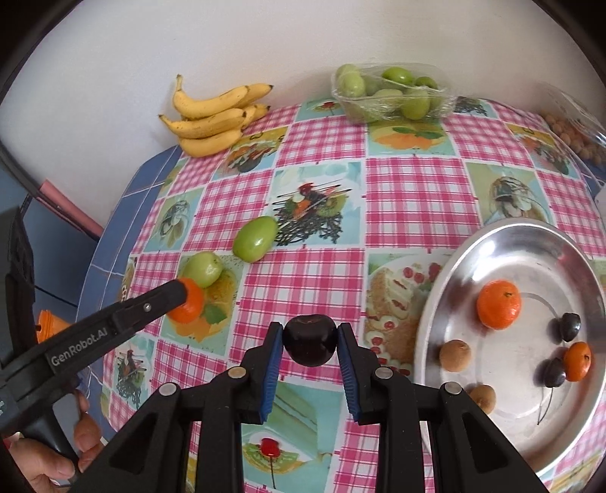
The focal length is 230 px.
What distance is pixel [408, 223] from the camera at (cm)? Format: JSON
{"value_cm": 21.2}

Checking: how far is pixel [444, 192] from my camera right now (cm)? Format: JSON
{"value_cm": 21.0}

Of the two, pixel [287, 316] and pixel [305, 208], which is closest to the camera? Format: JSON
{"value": "pixel [287, 316]"}

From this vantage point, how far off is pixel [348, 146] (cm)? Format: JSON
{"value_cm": 27.7}

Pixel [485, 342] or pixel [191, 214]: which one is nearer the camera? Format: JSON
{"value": "pixel [485, 342]"}

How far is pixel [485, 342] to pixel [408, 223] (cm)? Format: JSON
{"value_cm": 13.4}

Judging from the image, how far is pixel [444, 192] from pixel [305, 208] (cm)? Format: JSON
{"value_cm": 15.8}

